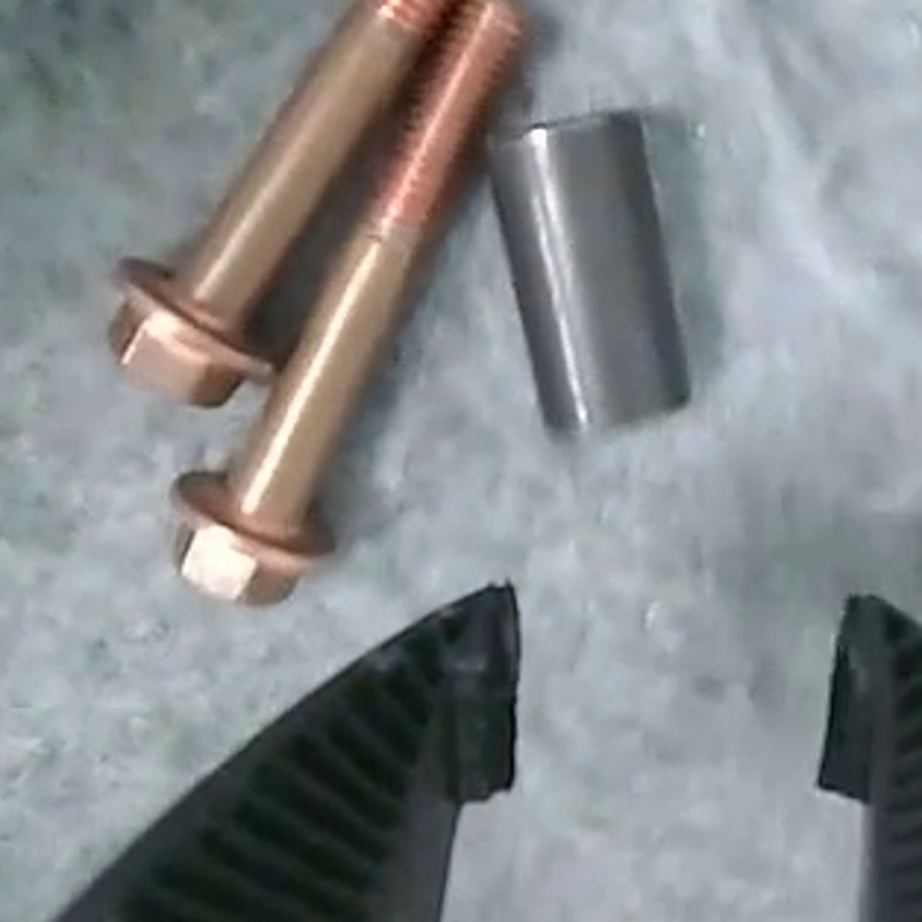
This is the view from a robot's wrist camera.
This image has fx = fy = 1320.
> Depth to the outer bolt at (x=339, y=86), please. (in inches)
Looks like 5.8 in.
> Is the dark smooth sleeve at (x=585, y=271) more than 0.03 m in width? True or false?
False.
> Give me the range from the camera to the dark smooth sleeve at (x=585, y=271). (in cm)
14.9 cm from the camera.
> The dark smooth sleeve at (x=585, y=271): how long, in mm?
I'd put the dark smooth sleeve at (x=585, y=271) at 35 mm.
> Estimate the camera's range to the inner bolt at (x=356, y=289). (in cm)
I'd estimate 15.3 cm.
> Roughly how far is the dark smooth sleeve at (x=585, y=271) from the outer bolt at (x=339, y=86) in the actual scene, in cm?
approx 3.4 cm
